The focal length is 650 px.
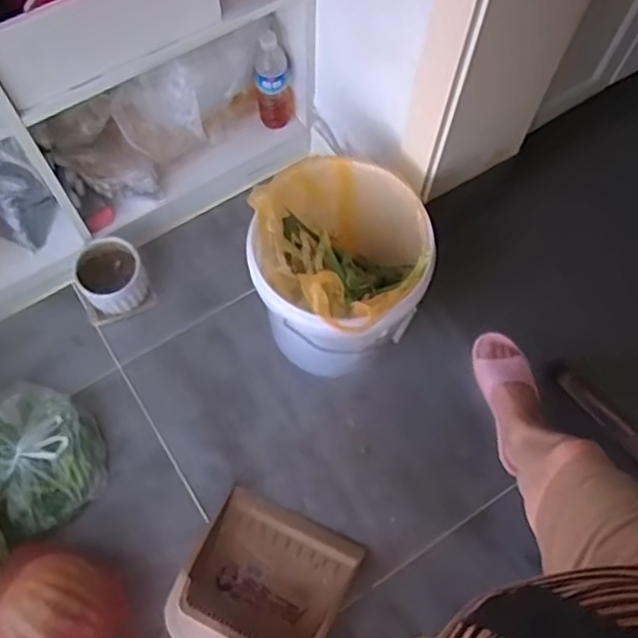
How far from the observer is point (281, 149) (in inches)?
53.95

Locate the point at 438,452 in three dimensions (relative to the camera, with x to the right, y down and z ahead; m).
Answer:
(0.220, 0.247, 1.209)

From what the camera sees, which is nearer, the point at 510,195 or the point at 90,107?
the point at 90,107

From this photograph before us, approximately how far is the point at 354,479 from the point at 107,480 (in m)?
0.433

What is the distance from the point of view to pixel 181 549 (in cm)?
110.4

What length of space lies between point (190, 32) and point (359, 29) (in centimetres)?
26.1

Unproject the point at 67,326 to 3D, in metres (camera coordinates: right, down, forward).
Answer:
(-0.477, 0.014, 1.241)

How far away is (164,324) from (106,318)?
10.8 centimetres

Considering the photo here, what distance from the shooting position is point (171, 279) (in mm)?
1266

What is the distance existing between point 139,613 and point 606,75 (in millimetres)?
1303

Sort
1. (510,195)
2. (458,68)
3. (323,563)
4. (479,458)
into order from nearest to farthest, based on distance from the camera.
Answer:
1. (458,68)
2. (323,563)
3. (479,458)
4. (510,195)

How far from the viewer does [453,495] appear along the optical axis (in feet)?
3.845

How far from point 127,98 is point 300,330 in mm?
493

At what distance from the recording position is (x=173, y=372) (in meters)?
1.223

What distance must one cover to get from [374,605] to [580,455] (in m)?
0.540

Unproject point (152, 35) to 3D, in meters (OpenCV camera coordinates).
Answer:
(-0.249, -0.424, 0.981)

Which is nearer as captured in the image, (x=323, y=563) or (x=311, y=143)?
(x=323, y=563)

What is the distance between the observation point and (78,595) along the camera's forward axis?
0.961 metres

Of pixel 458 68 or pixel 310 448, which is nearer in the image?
pixel 458 68

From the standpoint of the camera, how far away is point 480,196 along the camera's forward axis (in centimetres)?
155.7

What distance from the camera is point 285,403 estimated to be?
3.985 ft

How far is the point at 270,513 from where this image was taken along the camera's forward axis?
112.2cm

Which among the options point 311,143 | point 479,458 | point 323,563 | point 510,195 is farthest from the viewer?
point 510,195
